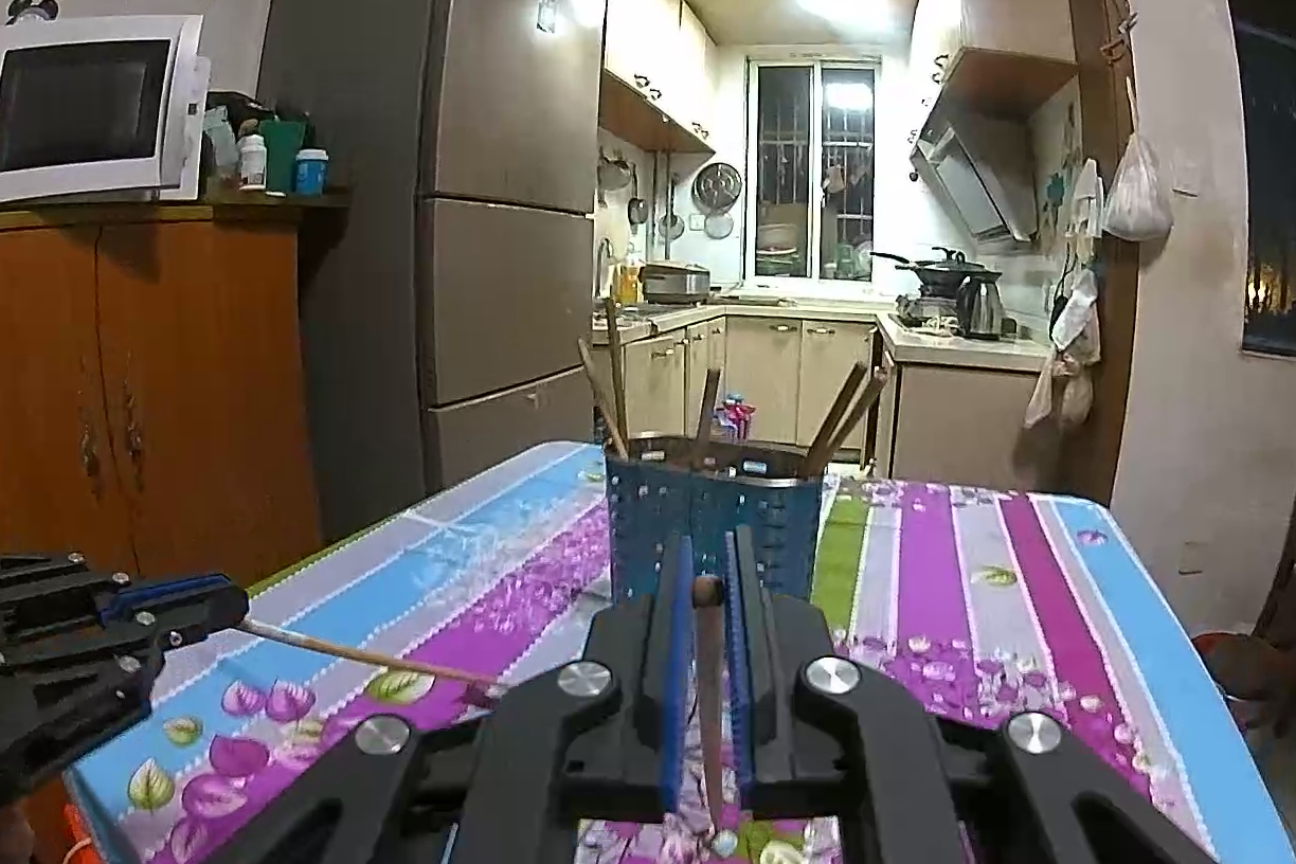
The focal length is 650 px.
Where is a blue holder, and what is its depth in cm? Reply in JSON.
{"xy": [743, 486], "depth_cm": 39.8}
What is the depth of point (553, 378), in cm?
137.7
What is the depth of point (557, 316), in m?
1.37
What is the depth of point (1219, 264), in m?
1.26
